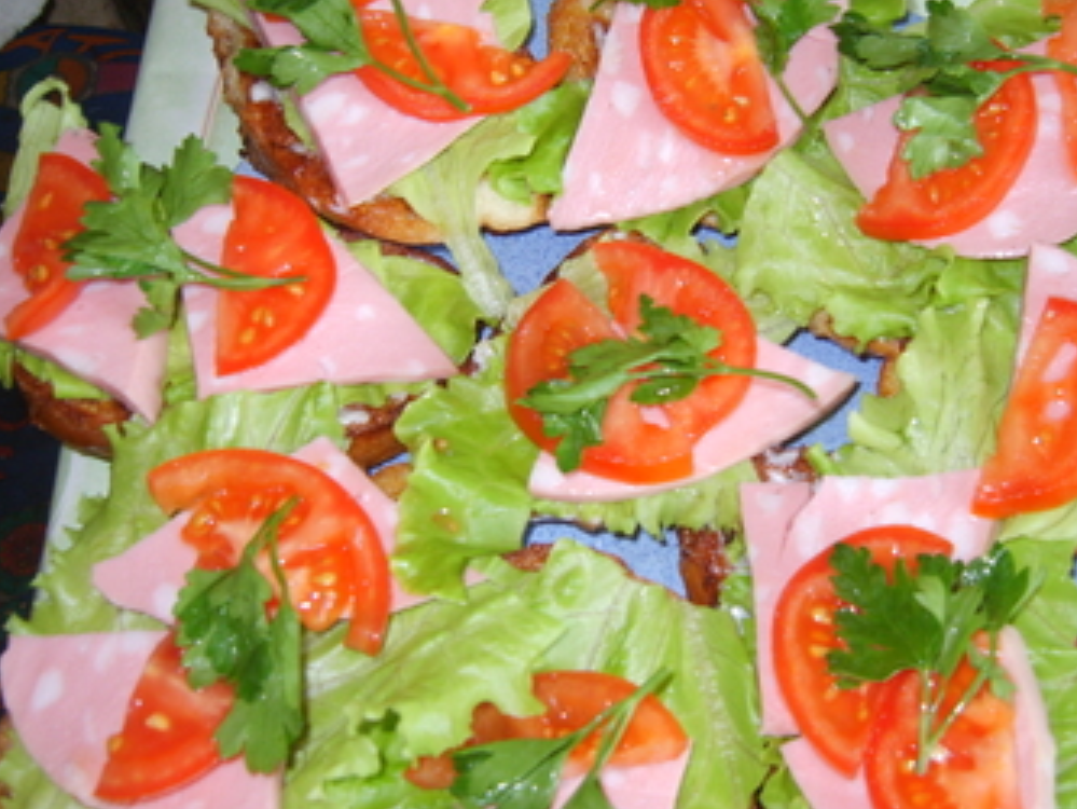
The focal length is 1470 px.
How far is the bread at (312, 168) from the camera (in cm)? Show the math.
Edges: (205, 29), (540, 220)
Physical size ≈ 11.1 cm
Size in the image = √((540 − 205)² + (220 − 29)²) = 386 px
Distance from the camera = focal length × physical size / size in the image = 1470 × 11.1 / 386 = 42.3 cm
